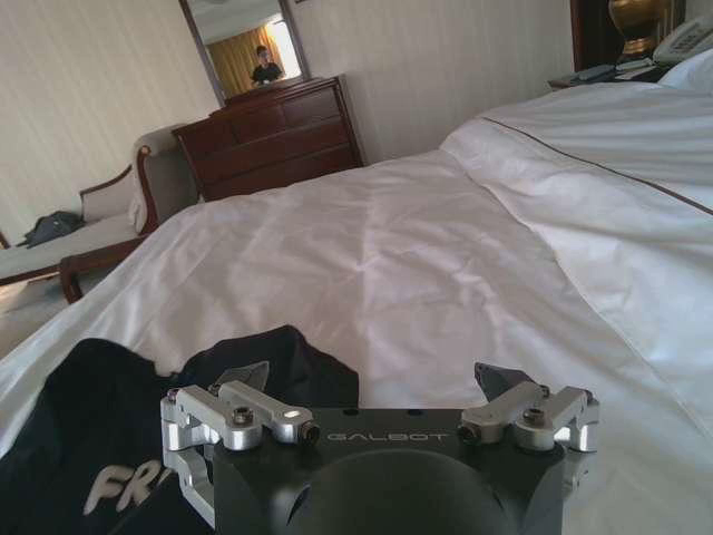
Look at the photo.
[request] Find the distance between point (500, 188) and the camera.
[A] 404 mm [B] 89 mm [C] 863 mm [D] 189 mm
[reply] [C] 863 mm
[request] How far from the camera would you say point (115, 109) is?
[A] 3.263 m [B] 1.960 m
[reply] [A] 3.263 m
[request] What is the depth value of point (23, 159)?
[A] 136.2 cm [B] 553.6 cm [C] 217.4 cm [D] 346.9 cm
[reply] [D] 346.9 cm
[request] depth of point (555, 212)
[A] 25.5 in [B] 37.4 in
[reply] [A] 25.5 in
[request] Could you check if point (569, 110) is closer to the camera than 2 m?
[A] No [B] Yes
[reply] [B] Yes
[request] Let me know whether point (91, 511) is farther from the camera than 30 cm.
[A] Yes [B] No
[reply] [A] Yes
